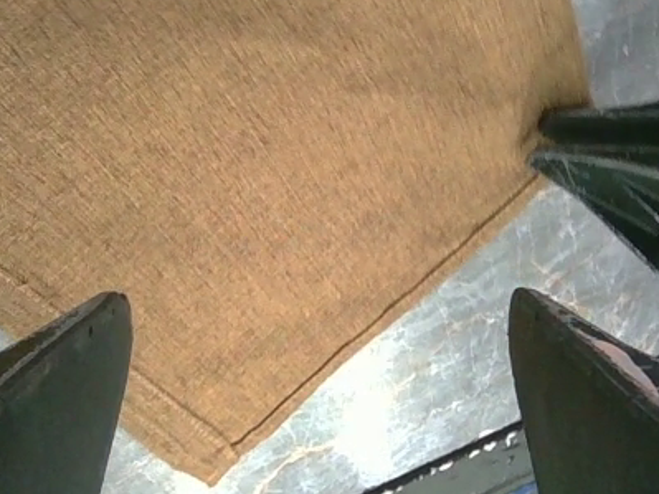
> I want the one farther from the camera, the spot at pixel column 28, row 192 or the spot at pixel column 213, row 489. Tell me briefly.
The spot at pixel column 213, row 489 is farther.
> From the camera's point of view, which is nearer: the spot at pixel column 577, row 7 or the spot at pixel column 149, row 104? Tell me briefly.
It looks like the spot at pixel column 149, row 104 is nearer.
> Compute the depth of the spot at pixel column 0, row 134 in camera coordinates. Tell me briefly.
Roughly 20.7 cm from the viewpoint.
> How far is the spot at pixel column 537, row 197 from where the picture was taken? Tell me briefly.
Looks like 34.8 cm.
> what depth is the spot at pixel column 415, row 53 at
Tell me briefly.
Close to 26.9 cm.
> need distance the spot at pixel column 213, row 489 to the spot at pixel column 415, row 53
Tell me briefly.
Estimated: 21.0 cm.
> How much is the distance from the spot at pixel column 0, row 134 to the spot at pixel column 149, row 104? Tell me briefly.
4.5 cm or so.
